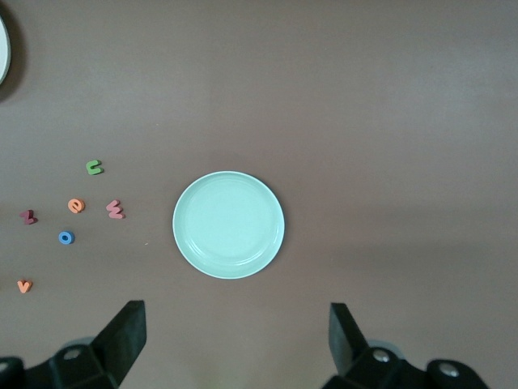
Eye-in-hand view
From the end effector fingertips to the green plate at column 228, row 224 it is 42 cm.
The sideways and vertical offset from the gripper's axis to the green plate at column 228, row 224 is 4 cm to the left and 4 cm down.
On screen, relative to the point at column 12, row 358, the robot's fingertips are higher.
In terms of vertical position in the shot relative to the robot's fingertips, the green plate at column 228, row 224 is further up.
